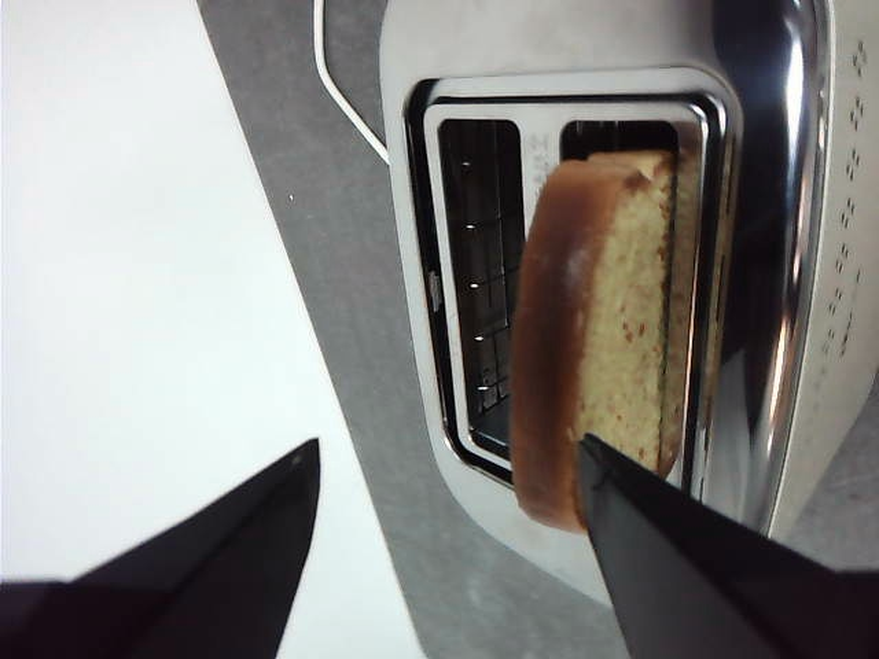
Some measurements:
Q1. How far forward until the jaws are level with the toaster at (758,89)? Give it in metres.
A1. ~0.042 m

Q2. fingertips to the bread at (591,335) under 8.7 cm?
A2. Yes

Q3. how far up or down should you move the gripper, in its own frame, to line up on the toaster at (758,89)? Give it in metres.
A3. Up: 0.073 m

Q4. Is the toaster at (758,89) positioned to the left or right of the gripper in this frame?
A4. Right

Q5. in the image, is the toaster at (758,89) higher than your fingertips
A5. Yes

